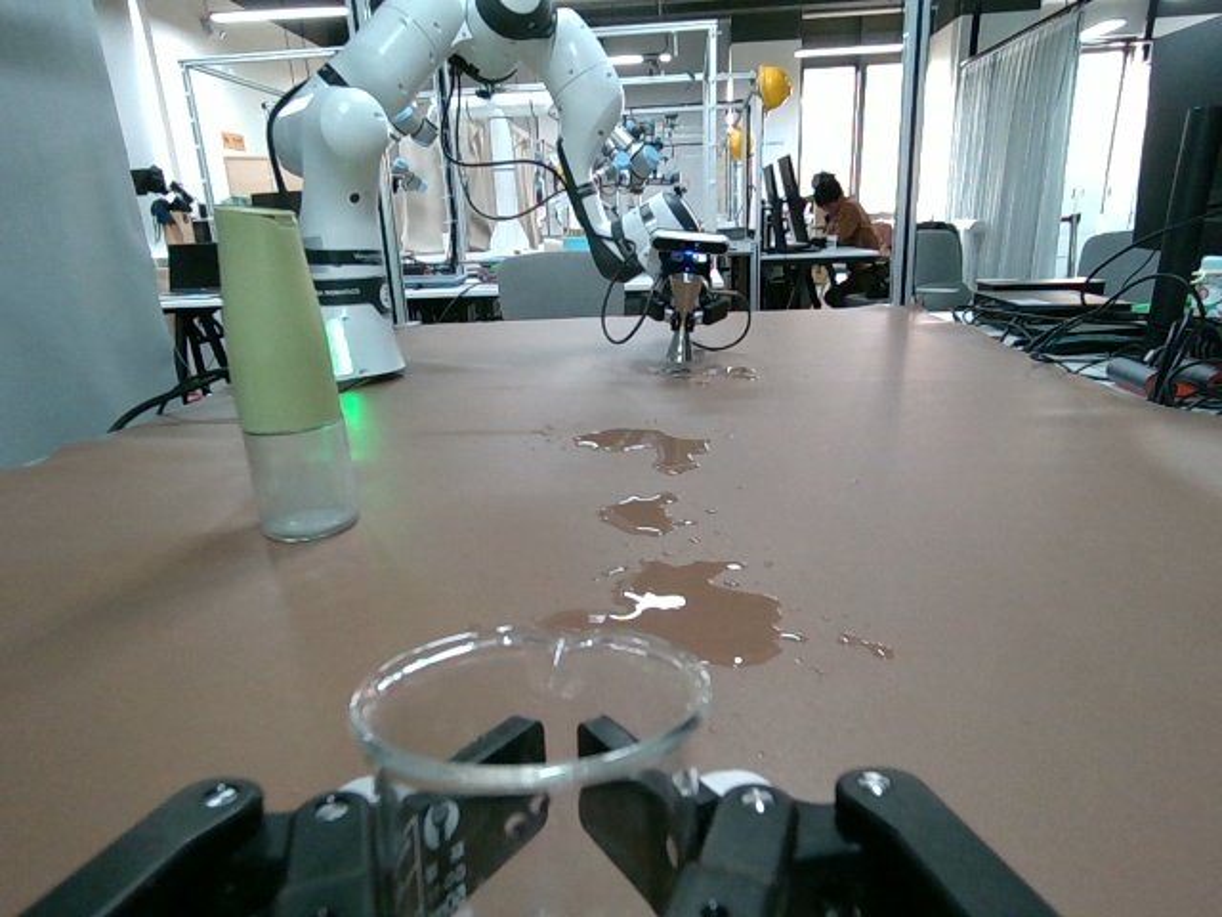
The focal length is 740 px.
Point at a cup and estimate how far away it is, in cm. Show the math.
Position in the image: (537, 782)
Endpoints: (375, 771), (694, 771)
Apparent size = 694 - 375 = 319 px
Real size ≈ 5.1 cm
Distance = focal length × real size / apparent size = 740 × 5.1 / 319 = 11.8 cm
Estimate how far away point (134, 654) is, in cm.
40.9
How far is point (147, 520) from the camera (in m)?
0.603
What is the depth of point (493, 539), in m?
0.537
